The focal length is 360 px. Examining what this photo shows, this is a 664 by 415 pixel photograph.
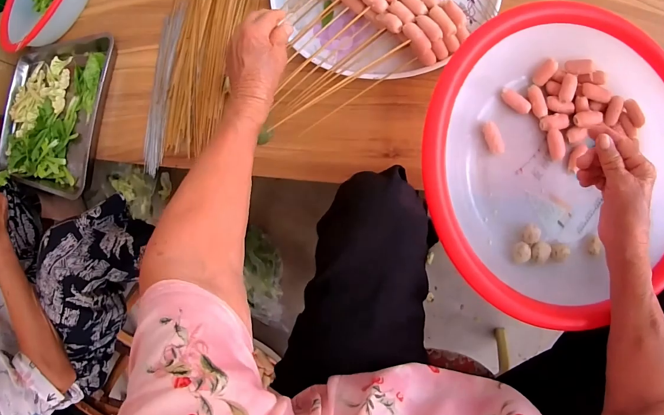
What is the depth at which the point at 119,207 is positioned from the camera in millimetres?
477

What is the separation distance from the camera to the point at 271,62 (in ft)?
1.210

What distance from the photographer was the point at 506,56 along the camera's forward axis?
16.39 inches

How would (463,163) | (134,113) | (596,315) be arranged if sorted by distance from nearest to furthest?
(596,315) → (463,163) → (134,113)

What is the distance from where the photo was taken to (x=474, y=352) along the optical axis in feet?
2.388

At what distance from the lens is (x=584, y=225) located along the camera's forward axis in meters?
0.410

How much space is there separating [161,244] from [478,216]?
0.363 metres

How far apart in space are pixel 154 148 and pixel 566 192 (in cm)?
64.4

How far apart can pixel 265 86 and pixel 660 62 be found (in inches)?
18.78

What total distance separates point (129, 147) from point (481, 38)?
0.596m

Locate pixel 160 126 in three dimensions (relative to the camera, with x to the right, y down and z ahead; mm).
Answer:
(-296, -131, 563)

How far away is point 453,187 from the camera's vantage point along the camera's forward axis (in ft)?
1.395

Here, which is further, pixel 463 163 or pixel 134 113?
pixel 134 113

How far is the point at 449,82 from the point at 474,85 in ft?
0.343

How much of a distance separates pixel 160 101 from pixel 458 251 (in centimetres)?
53.1

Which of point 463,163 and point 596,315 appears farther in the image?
point 463,163

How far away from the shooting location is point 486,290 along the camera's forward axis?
13.18 inches

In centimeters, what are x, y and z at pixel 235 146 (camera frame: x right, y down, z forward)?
(-9.4, -5.7, 33.9)

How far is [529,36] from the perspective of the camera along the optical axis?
1.309 ft

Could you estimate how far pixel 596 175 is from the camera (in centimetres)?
31.3

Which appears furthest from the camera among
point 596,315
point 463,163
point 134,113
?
point 134,113

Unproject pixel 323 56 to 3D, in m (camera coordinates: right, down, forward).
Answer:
(-0.014, -0.208, 0.475)
